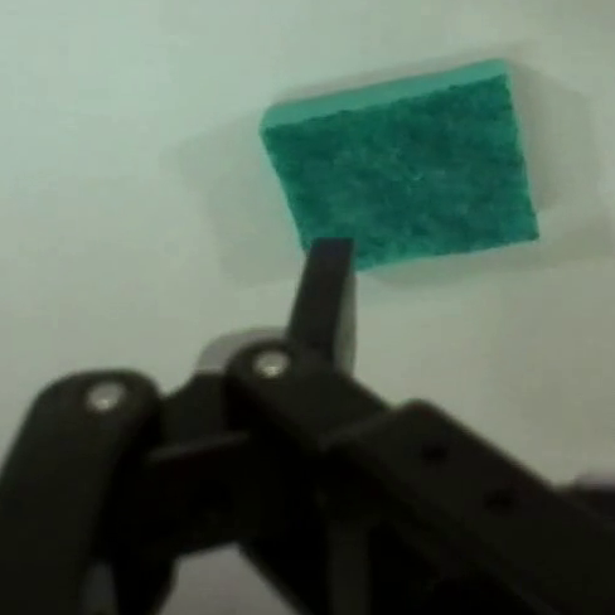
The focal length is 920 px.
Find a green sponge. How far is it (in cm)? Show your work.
Location: (396, 155)
Edges: (286, 195), (521, 148)
Size in the image = sqrt((521 - 286)^2 + (195 - 148)^2) = 240 px
True size: about 8.0 cm
Distance = focal length * true size / size in the image = 920 * 8.0 / 240 = 30.7 cm
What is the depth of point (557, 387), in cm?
36.0
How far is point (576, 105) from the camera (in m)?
0.31
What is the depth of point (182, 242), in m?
0.33
